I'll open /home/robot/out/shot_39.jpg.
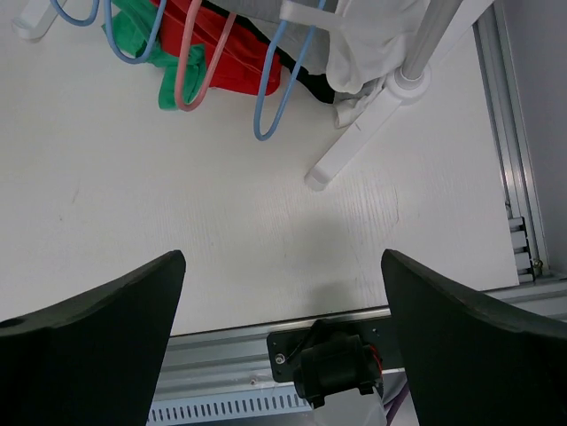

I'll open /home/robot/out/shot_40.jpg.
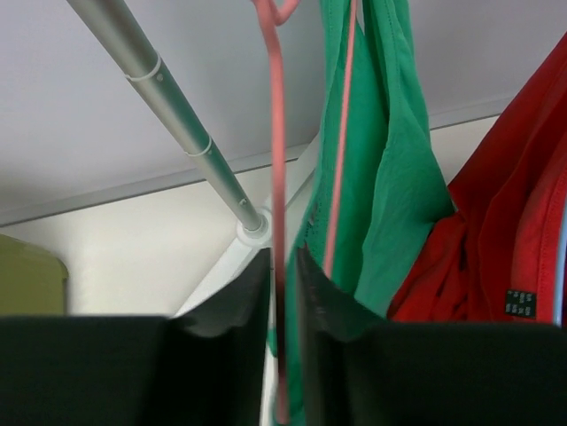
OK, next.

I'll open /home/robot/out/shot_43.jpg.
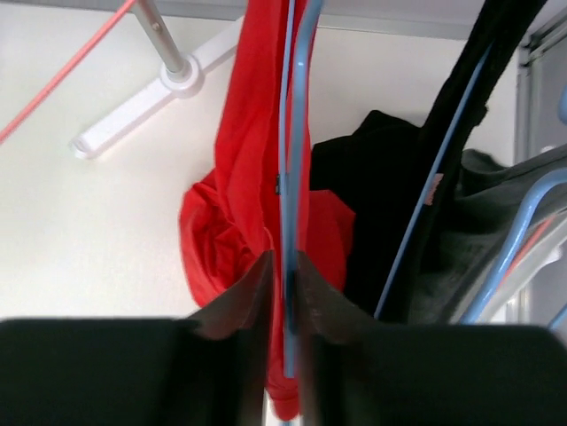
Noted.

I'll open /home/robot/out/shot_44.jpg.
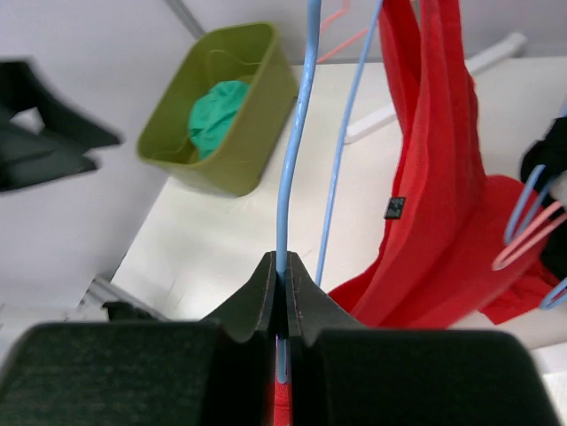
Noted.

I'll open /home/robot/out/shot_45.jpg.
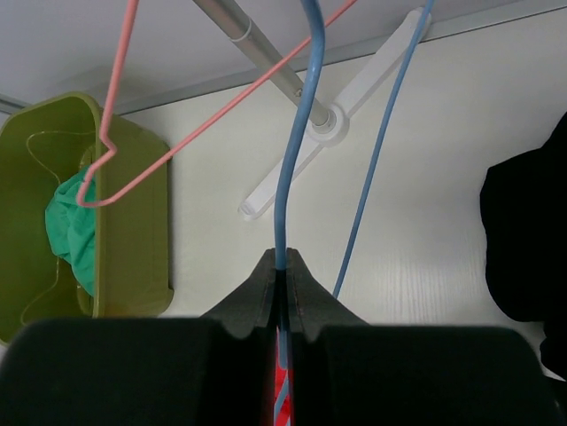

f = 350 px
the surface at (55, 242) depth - 62.5 centimeters
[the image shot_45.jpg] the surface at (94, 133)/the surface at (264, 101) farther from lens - The surface at (94, 133)
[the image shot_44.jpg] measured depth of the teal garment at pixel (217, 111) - 78.1 centimeters
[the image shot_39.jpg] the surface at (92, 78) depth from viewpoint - 51.9 centimeters
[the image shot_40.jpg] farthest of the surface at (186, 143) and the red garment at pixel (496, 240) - The red garment at pixel (496, 240)
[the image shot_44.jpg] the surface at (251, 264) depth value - 70.9 centimeters
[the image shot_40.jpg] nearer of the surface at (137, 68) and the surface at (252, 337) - The surface at (252, 337)
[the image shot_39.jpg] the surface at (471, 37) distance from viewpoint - 44.7 centimeters
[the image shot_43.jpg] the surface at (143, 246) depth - 49.7 centimeters
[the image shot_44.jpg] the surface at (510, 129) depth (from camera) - 58.7 centimeters
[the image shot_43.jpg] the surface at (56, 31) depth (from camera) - 51.7 centimeters
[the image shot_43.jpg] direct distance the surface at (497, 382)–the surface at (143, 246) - 51.7 centimeters
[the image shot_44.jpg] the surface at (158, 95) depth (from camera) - 95.0 centimeters
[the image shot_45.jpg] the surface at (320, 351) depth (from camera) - 3.6 centimeters
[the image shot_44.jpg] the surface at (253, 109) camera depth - 69.5 centimeters
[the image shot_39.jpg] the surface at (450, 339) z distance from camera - 8.9 centimeters
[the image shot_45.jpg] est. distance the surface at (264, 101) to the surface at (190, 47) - 13.8 centimeters
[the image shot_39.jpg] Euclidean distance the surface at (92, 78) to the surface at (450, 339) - 59.6 centimeters
